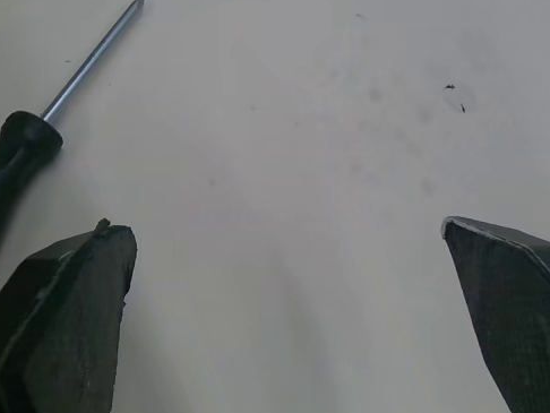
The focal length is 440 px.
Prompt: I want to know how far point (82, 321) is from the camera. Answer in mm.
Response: 68 mm or so.

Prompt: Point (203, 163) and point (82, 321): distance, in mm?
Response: About 116 mm, straight-line.

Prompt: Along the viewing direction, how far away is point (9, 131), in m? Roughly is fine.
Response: Estimated at 0.15 m.

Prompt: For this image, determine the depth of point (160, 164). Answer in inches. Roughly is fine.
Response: Close to 7 in.

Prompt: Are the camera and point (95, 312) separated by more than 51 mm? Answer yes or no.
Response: yes

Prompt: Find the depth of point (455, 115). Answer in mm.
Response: The camera is 214 mm from point (455, 115).

